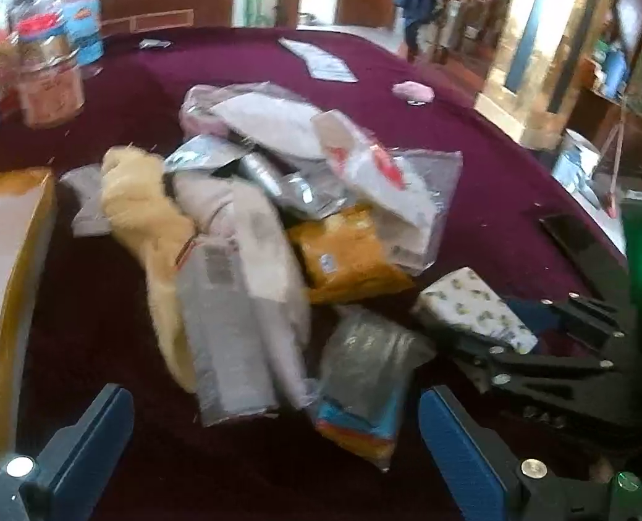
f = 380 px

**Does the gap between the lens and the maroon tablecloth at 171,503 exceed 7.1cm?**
Yes

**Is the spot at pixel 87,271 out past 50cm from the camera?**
No

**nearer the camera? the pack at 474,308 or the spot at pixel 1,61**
The pack at 474,308

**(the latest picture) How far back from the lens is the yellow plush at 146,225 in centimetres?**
Approx. 20.3cm

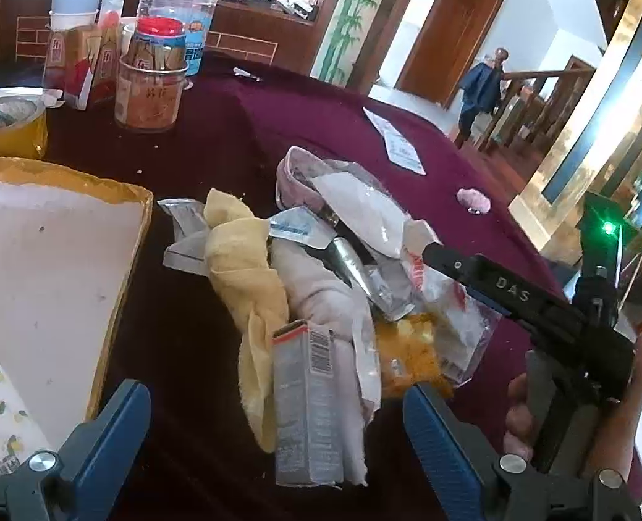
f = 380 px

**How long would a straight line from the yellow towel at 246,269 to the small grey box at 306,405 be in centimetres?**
Approx. 9.7cm

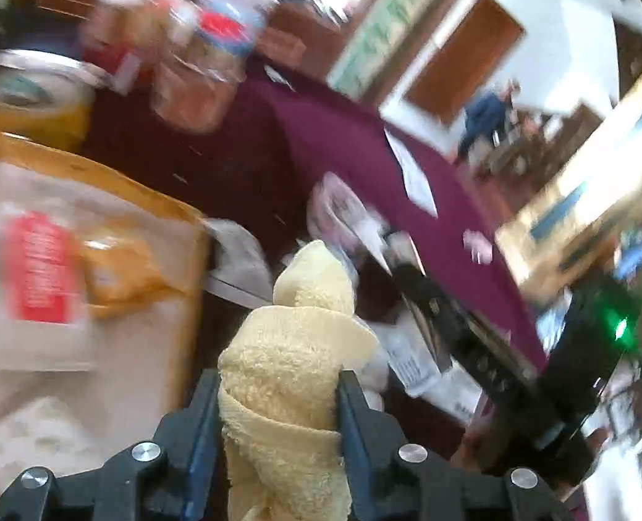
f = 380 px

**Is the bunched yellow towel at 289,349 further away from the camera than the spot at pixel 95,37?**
No

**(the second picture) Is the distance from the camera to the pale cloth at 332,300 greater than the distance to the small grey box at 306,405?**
Yes

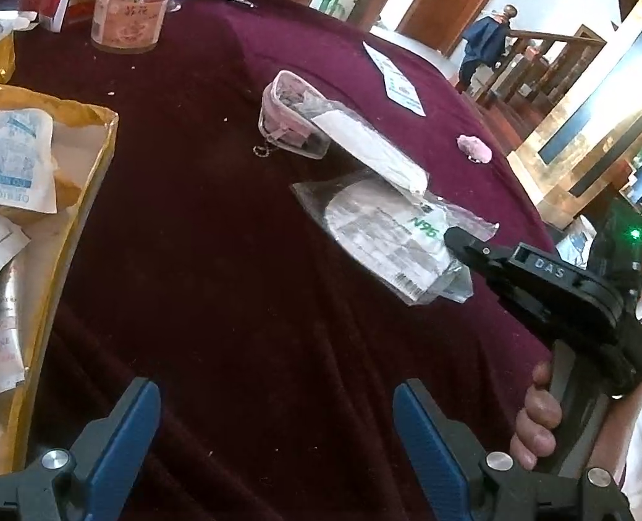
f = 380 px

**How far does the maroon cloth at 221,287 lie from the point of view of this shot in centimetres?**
Approx. 21.8cm

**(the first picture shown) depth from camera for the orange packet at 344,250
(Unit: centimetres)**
Approx. 22.8cm

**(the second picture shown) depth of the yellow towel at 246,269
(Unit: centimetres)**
Approx. 24.2cm

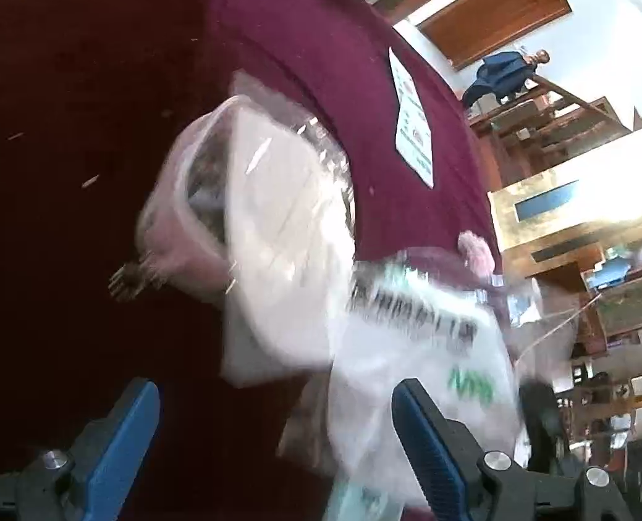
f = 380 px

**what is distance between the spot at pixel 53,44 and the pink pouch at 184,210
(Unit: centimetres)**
Approx. 14.0cm

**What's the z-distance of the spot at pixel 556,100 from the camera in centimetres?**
Approx. 270.4cm

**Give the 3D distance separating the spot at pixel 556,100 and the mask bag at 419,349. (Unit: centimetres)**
Approx. 359.4cm

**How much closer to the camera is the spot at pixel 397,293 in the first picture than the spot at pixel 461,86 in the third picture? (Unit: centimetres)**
408.5cm

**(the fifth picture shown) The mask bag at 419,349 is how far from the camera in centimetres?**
Approx. 18.0cm

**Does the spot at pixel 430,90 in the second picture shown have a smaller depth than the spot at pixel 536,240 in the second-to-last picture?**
No

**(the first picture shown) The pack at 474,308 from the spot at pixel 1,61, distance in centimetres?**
Approx. 55.7cm

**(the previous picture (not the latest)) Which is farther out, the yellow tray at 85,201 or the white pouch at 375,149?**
The white pouch

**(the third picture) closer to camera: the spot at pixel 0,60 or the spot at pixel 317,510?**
The spot at pixel 317,510

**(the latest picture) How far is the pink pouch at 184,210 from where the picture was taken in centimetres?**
Approx. 13.5cm

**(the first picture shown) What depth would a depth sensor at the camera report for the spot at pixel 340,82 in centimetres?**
Approx. 53.9cm

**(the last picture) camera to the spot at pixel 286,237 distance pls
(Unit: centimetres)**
Approx. 16.6cm

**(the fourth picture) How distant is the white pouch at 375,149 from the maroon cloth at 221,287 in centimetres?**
Approx. 20.3cm

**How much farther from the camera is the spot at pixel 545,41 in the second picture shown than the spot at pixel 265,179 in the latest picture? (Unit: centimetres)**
362.6cm

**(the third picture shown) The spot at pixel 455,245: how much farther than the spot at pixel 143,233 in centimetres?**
Approx. 33.5cm

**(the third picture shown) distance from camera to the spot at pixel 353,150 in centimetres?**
Approx. 61.9cm

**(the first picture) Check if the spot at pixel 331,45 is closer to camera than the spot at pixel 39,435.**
No

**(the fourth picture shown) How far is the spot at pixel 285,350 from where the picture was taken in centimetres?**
Approx. 21.3cm

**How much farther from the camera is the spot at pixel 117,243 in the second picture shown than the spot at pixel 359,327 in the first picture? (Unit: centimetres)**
5.3cm

